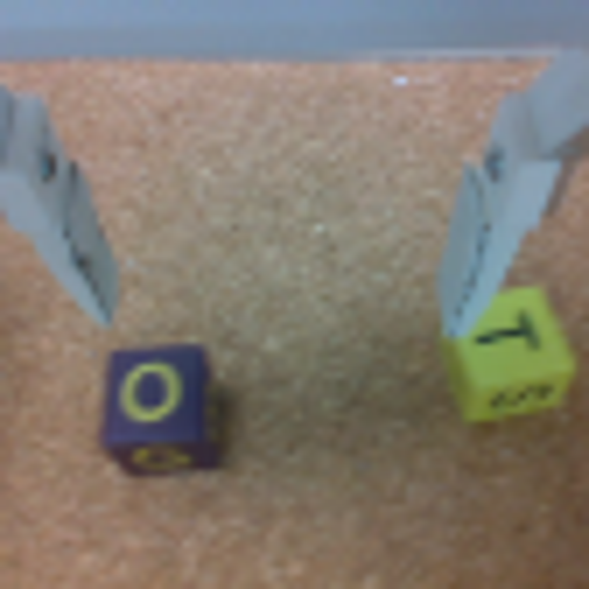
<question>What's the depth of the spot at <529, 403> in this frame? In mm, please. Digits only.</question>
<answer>265</answer>
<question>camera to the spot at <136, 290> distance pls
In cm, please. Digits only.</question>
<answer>31.2</answer>
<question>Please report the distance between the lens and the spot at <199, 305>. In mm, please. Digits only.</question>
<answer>307</answer>
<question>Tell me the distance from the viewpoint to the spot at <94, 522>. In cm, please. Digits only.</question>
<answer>26.5</answer>
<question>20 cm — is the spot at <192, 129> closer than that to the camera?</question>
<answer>No.</answer>
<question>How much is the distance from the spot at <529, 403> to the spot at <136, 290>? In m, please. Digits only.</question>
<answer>0.163</answer>
